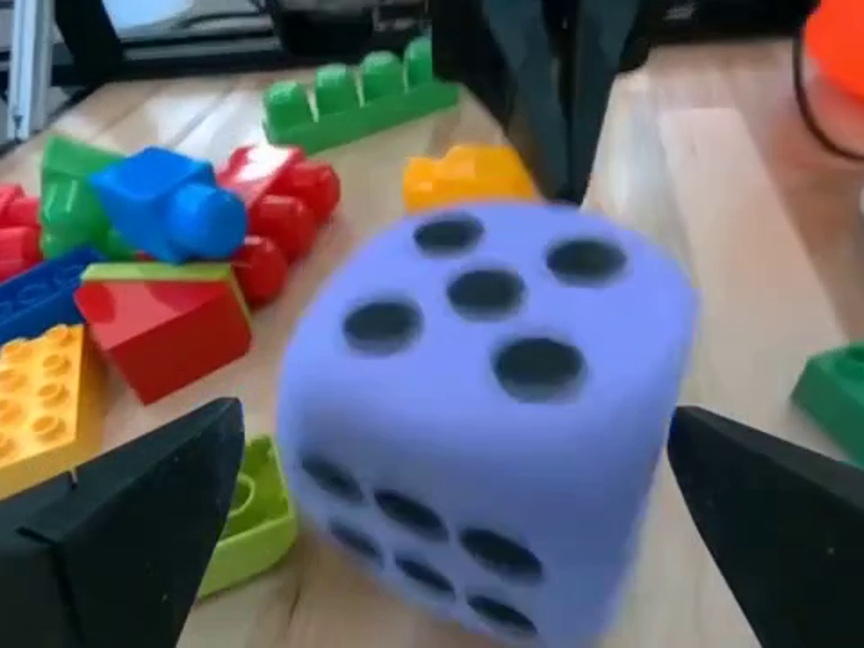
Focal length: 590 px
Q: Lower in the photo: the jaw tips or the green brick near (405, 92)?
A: The jaw tips.
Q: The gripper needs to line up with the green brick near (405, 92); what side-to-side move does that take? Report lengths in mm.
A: Left by 10 millimetres.
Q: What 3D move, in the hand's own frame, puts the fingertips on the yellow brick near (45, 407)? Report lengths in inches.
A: Left by 5.3 inches, down by 1.6 inches and forward by 3.2 inches.
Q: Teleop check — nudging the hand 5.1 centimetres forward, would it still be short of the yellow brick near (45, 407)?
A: Yes.
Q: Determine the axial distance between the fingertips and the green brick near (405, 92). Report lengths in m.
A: 0.300 metres.
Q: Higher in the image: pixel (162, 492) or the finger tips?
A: The finger tips.
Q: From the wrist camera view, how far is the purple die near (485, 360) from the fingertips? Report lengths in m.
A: 0.013 metres.
